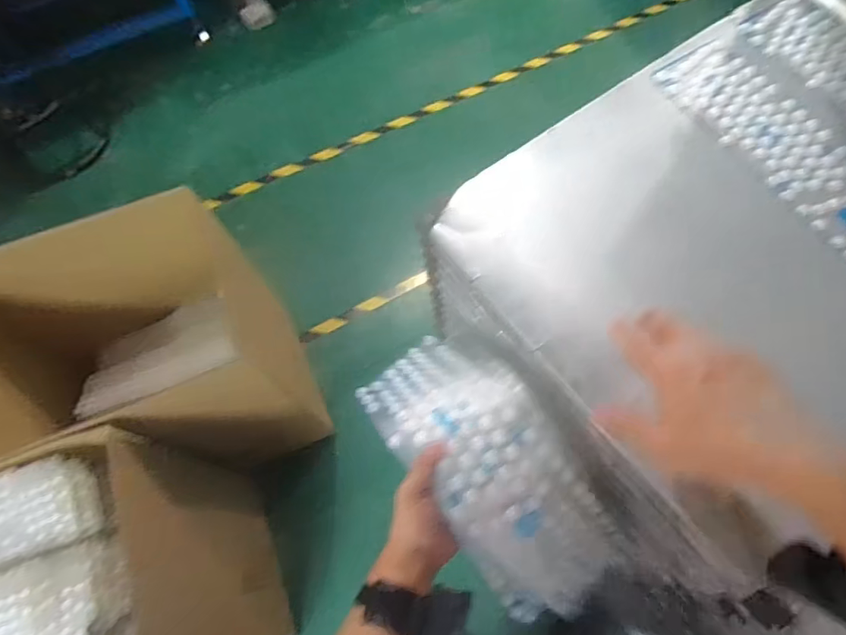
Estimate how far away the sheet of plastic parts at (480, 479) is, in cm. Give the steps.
Endpoints: (408, 351), (590, 596)
True span ≈ 32.2 cm
Span in the image = √((590 - 408)² + (596 - 351)²) = 305 px
Focal length ≈ 500 px
Depth = focal length × true span / span in the image = 500 × 32.2 / 305 = 52.8 cm
